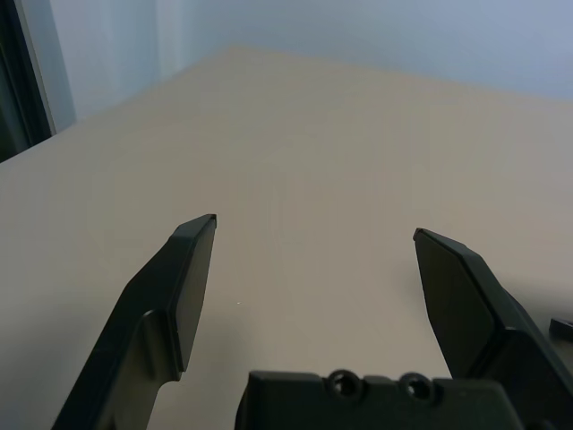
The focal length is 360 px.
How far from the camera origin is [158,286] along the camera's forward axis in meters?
0.081

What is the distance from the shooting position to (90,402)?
0.189 ft

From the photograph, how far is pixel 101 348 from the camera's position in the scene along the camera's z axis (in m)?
0.067

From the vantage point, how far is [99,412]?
0.186 ft

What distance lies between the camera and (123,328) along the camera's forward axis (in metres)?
0.071

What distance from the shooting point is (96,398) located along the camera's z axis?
58 millimetres
